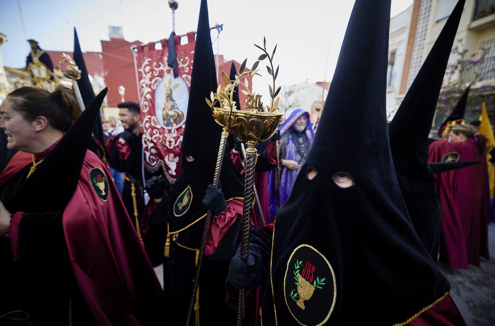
- Say how far the man with beard @ [134, 178] is from the gold ornament on pole @ [71, 75].
[A] 0.43 m
[B] 0.90 m
[C] 1.91 m
- B
- Measure the gold ornament on pole @ [71, 75] for me, longest side.
[A] 0.35 m
[B] 0.61 m
[C] 1.90 m
[D] 1.08 m
- A
- So which is further, the gold ornament on pole @ [71, 75] or the man with beard @ [134, 178]?
[A] the gold ornament on pole
[B] the man with beard
- B
